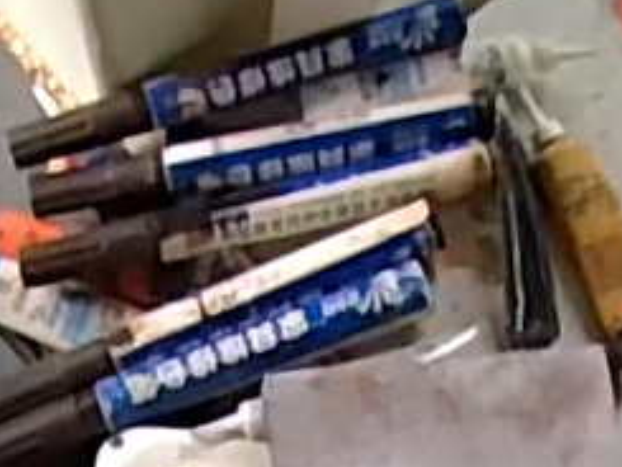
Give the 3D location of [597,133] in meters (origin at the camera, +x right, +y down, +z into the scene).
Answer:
(0.103, -0.036, 0.563)

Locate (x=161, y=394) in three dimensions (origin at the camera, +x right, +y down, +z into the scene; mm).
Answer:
(-49, 53, 508)

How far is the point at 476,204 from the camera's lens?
0.549 metres

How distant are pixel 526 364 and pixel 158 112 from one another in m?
0.151

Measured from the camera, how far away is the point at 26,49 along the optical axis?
0.596 metres

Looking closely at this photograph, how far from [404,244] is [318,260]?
3.0 centimetres

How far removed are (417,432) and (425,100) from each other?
124 mm

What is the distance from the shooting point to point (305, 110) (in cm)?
56.1

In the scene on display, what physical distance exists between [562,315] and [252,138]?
12.3 centimetres

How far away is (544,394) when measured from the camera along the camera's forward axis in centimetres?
50.5

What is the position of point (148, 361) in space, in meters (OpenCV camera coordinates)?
(-0.054, 0.043, 0.513)

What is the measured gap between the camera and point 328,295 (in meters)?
0.516

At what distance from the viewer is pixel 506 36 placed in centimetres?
56.2

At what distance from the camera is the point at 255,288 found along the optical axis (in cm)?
52.4

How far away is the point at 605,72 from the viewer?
572 millimetres

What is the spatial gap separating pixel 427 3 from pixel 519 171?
69 mm

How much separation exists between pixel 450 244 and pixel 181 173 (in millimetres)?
97

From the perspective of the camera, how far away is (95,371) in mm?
515
